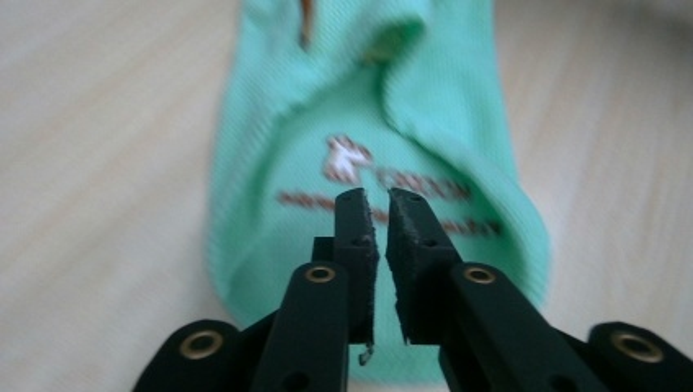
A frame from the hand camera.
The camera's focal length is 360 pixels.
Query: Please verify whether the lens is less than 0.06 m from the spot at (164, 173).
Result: no
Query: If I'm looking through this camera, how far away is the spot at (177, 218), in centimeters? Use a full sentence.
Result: The spot at (177, 218) is at a depth of 14.5 cm.
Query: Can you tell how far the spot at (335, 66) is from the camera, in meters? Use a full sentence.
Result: In this image, the depth of the spot at (335, 66) is roughly 0.171 m.
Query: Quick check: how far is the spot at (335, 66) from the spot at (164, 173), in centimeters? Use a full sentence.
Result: In the real scene, the spot at (335, 66) and the spot at (164, 173) are separated by 9.3 cm, point to point.
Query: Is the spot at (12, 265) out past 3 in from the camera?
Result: yes
